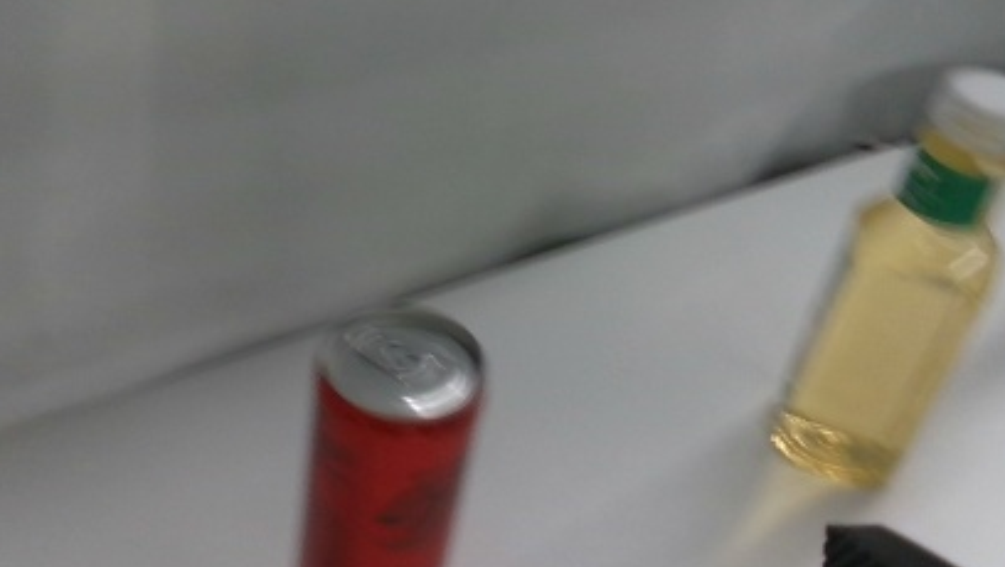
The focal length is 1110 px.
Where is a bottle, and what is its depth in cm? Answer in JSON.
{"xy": [910, 292], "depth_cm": 45.3}
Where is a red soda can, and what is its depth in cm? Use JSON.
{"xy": [402, 353], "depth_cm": 32.1}
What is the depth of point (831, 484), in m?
0.478
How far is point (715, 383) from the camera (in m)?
0.515
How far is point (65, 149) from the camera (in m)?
0.413
